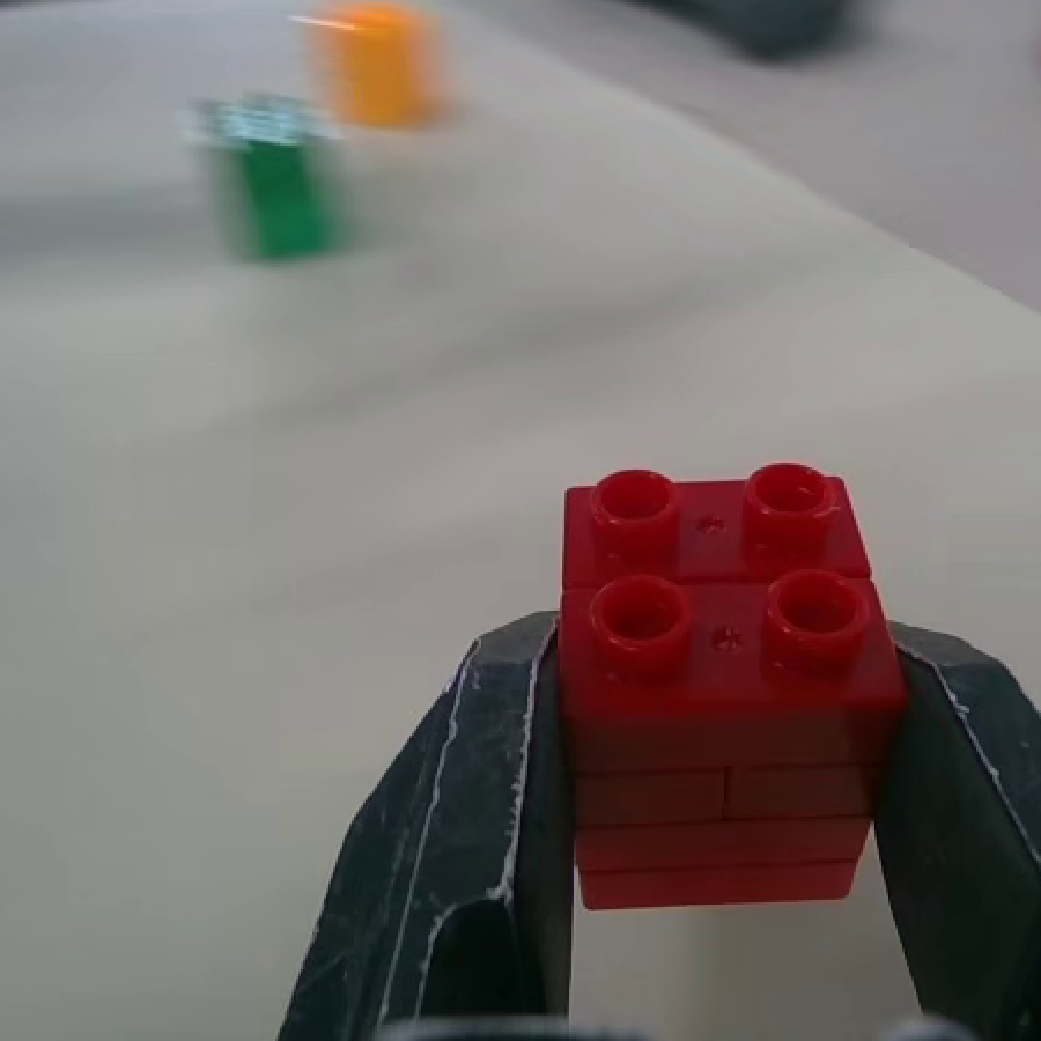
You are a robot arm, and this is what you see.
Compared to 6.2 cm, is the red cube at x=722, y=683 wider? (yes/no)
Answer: No
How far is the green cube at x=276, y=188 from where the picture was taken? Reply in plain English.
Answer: 27.2 cm or so.
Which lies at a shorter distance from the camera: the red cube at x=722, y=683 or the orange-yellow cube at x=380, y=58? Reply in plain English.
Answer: The red cube is closer.
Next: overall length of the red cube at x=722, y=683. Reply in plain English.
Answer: About 4.5 cm.
